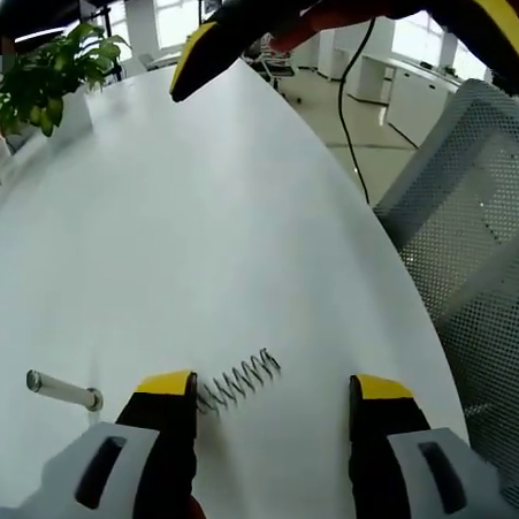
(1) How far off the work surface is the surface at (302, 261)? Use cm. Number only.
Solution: 0.0
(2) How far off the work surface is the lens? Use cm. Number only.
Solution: 14.3
